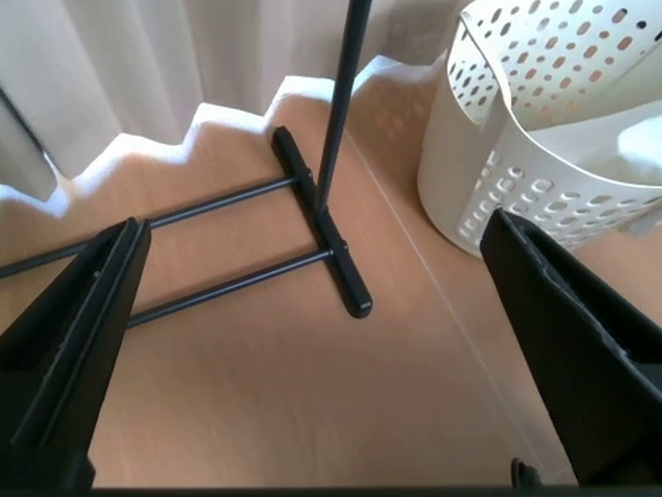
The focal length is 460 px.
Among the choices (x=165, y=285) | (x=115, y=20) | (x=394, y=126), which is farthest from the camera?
(x=394, y=126)

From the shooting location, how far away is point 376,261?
83.7 cm

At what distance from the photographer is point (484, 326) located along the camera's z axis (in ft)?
2.63

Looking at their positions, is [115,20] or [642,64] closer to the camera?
[115,20]

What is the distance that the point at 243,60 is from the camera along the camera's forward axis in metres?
0.78

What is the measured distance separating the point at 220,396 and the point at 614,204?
59.5 centimetres

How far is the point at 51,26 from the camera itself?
1.923 ft

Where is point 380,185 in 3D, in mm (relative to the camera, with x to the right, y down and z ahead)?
(92, -123, 914)

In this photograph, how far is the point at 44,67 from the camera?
0.61m

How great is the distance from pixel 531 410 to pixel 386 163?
0.51 metres

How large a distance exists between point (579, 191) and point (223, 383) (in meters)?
0.56

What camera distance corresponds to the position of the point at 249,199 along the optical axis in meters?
0.87

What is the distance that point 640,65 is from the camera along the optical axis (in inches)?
31.41

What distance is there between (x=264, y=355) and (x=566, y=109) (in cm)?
71.0

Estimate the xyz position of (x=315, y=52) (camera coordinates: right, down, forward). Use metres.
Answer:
(-0.033, -0.378, 0.891)

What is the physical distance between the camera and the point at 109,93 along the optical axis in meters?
0.74

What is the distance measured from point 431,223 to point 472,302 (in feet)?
0.54

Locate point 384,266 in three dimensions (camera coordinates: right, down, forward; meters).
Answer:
(0.092, 0.031, 0.836)

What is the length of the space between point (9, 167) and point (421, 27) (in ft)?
2.62

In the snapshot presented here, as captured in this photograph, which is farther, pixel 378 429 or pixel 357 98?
pixel 357 98

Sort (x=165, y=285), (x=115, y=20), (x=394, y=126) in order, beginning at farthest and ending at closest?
(x=394, y=126) > (x=165, y=285) > (x=115, y=20)

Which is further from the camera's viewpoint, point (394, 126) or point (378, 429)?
point (394, 126)

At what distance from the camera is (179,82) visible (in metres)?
0.77
